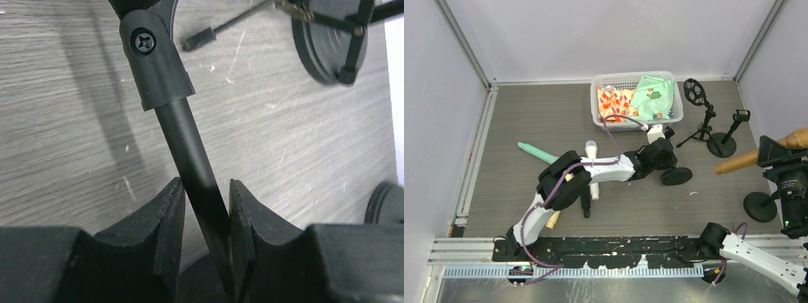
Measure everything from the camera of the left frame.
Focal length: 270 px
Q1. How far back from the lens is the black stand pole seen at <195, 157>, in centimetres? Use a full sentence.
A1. From where the picture was taken, the black stand pole seen at <195, 157> is about 12.3 centimetres away.

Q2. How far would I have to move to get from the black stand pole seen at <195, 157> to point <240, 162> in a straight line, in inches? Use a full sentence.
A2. A string stretched from the black stand pole seen at <195, 157> to point <240, 162> would measure 4.1 inches.

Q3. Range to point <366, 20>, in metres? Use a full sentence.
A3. Point <366, 20> has a depth from the camera of 0.199 metres.

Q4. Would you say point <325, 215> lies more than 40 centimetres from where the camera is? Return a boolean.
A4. False

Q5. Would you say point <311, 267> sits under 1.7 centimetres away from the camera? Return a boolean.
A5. False

